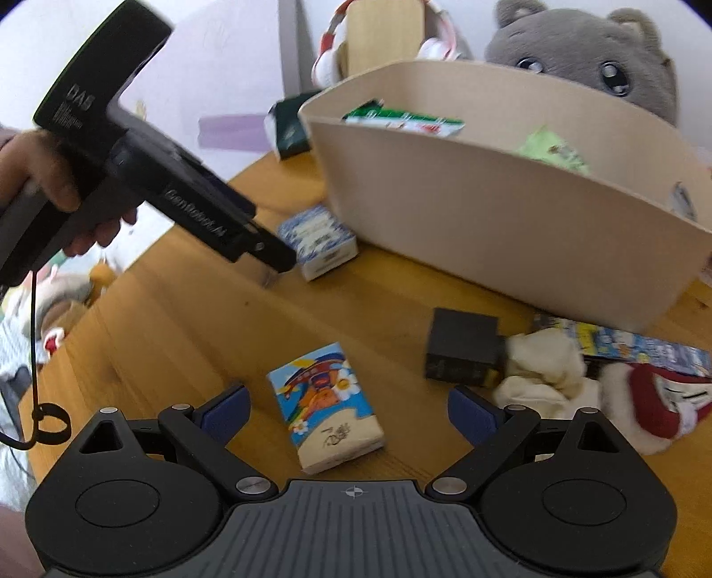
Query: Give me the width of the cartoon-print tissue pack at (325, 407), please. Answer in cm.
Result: 5 centimetres
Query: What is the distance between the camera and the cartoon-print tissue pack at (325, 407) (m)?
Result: 0.18 metres
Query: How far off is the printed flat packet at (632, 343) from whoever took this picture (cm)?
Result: 16 centimetres
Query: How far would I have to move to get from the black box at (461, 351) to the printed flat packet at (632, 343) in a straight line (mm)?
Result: 122 millimetres
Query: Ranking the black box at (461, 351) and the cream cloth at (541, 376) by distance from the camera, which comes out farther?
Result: The black box
